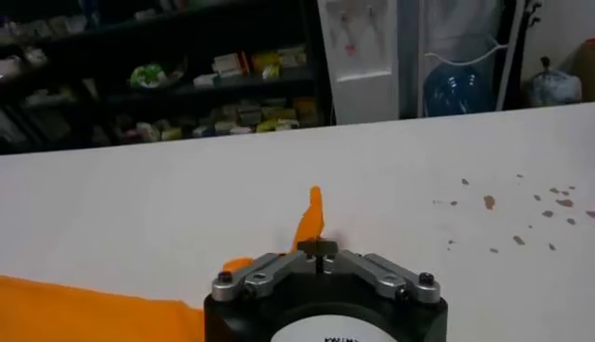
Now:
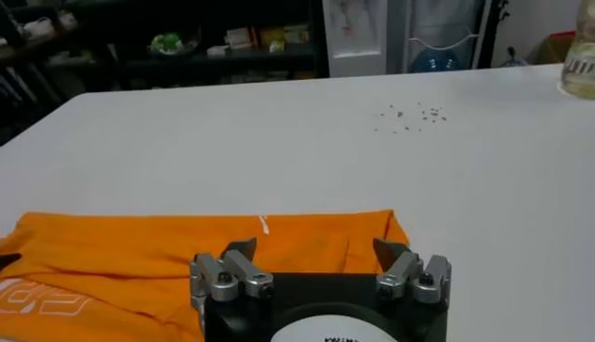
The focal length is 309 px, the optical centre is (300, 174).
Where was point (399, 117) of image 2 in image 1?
[491, 212]
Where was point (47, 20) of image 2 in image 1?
[15, 59]
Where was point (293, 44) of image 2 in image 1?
[289, 68]
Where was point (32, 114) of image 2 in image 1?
hidden
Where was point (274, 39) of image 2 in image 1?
[268, 64]
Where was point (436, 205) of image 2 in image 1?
out of view
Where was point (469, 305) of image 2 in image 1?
out of view
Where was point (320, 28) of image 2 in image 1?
[318, 49]
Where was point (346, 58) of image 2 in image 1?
[351, 81]
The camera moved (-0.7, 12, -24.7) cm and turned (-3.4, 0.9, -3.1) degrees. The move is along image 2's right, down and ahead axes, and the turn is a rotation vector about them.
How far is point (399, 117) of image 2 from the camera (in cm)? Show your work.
Same point in image 1: (491, 212)
Lens distortion: small
Without the rotation = (491, 212) rotated by (3.4, -0.9, 3.1) degrees = (481, 203)
Disparity in y = 203 − 117 = 86 px
Pixels from centre = 203 − 174 = 29 px
Depth = (focal length × move down − pixels from centre × move ahead) / disparity = (309 × 12 − 29 × (-24.7)) / 86 = (3708 − (-716.3)) / 86 = 4424.3 / 86 = 51.4 cm
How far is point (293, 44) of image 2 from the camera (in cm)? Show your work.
Same point in image 1: (289, 68)
Lens distortion: small
Without the rotation = (289, 68) rotated by (3.4, -0.9, 3.1) degrees = (290, 46)
Disparity in x = 290 − 293 = -3 px, too small to triangulate
Depth ≈ 177.9 cm
